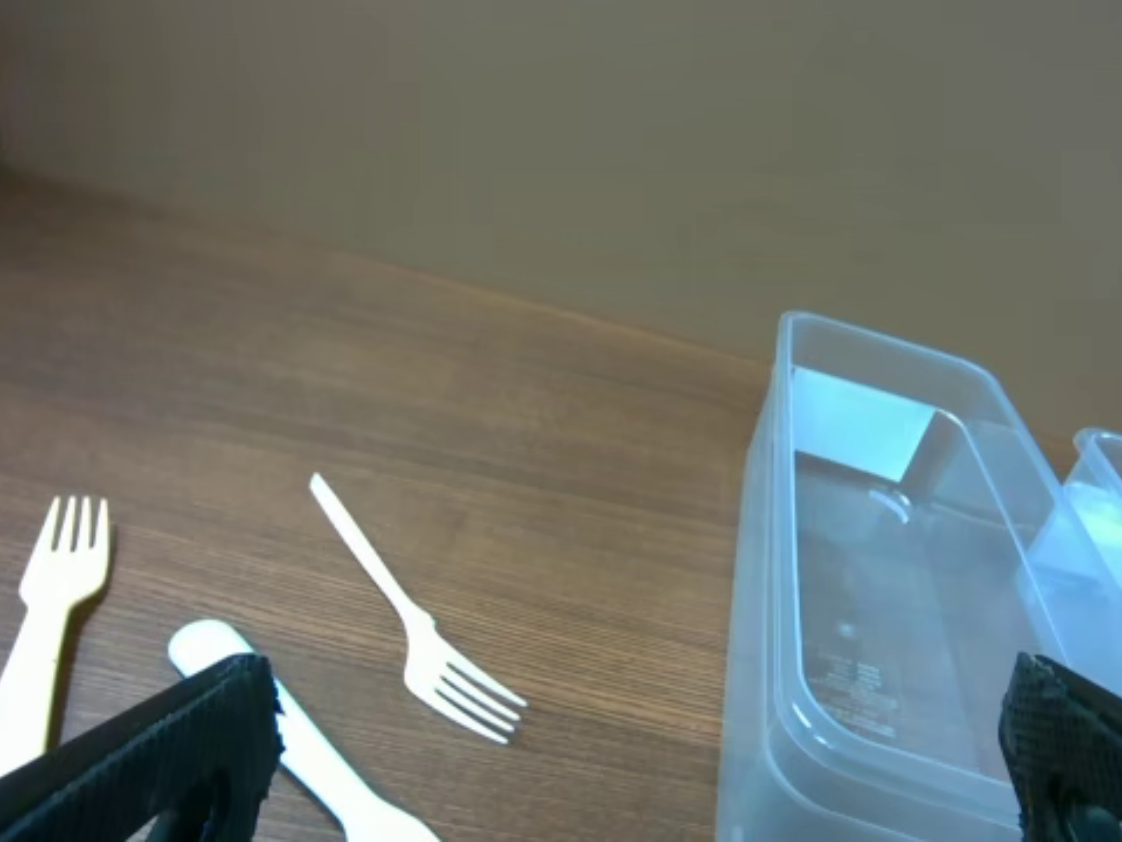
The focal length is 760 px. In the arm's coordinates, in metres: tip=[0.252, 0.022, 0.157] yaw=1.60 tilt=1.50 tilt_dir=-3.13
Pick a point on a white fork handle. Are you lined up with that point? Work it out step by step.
White fork handle: pixel (12, 737)
Spot straight below the gripper: below the picture
Offset right in the picture ≈ -0.157 m
Offset up in the picture ≈ 0.085 m
Picture right, in the arm's axes = (cos(yaw), sin(yaw)) = (cos(1.60), sin(1.60)) = (-0.029, 1.000)
Picture up, in the arm's axes = (-sin(yaw), cos(yaw)) = (-1.000, -0.029)
Move = offset right × picture right + offset up × picture up = -0.157 × (-0.029, 1.000) + 0.085 × (-1.000, -0.029) = (-0.080, -0.159) m
Target = tip + move = (0.252, 0.022) + (-0.080, -0.159) = (0.172, -0.137) m
Length of the move = √((-0.080)² + (-0.159)²) = 0.178 m
Lined up (within 0.02 m)? 0.178 ≥ 0.02, so no
